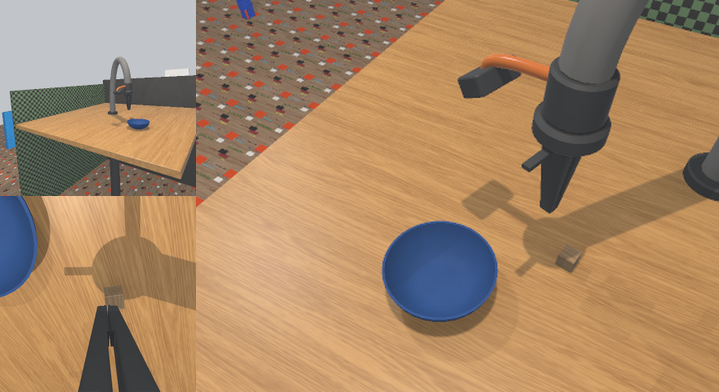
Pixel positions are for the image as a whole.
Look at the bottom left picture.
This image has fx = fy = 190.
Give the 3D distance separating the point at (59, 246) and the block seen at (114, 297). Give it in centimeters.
Roughly 9 cm.
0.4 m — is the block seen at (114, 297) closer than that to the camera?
Yes
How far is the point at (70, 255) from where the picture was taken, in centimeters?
Somewhere near 22 cm.
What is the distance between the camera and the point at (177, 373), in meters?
Maybe 0.35 m.
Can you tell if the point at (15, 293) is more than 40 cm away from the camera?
No
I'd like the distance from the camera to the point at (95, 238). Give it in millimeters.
Close to 215 mm.
